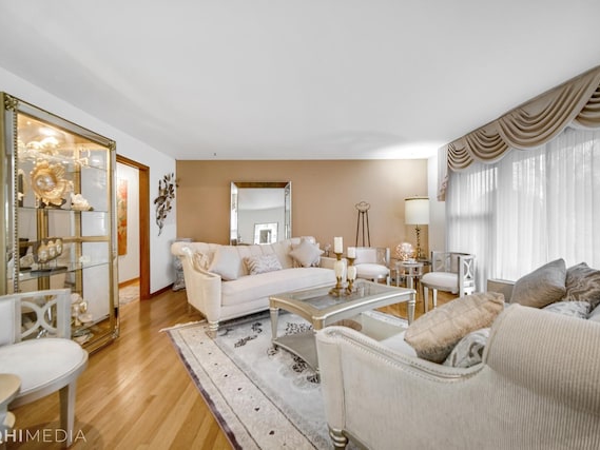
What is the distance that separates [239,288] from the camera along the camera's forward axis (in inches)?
107

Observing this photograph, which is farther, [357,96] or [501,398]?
[357,96]

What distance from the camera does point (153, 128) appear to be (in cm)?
328

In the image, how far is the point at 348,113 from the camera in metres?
2.89

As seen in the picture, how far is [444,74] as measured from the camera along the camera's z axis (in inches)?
83.9

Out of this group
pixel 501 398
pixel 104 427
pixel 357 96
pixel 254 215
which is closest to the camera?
pixel 501 398

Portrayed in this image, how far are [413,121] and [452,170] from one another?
1.25 meters

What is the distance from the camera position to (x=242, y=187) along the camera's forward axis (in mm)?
4822

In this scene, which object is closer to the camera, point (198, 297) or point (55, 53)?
point (55, 53)

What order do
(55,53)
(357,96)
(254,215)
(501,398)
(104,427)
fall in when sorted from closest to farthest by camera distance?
(501,398) → (104,427) → (55,53) → (357,96) → (254,215)

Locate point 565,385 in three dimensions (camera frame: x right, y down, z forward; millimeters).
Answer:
(516, 311, 503)

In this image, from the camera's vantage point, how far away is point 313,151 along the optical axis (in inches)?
174

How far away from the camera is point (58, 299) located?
1728mm

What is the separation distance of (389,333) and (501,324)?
159 cm

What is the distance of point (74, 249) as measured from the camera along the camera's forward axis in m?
2.37

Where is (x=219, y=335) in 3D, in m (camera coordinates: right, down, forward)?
(-0.80, 1.11, 2.61)

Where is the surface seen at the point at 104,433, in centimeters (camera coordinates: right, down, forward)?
(-104, 112, 140)

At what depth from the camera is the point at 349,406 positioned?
3.67 feet

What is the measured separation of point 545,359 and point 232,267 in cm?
281

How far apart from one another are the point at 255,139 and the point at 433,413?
3.65 metres

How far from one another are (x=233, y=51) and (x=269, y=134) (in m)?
1.71

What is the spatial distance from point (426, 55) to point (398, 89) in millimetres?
477

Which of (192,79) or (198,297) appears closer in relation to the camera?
(192,79)
